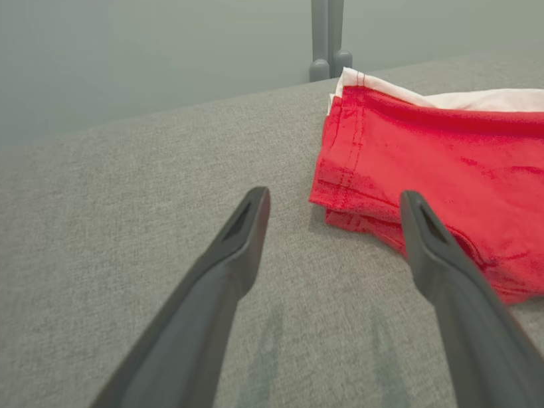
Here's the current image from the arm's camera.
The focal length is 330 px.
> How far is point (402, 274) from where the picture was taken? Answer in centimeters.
15.7 centimeters or so.
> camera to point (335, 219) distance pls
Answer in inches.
About 6.8 inches.
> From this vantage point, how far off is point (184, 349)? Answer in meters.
Roughly 0.065 meters.
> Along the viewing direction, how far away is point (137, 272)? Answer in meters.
That's 0.177 meters.
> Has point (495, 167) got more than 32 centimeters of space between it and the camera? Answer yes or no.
no
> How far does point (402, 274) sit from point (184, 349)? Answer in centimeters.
Close to 12.3 centimeters.
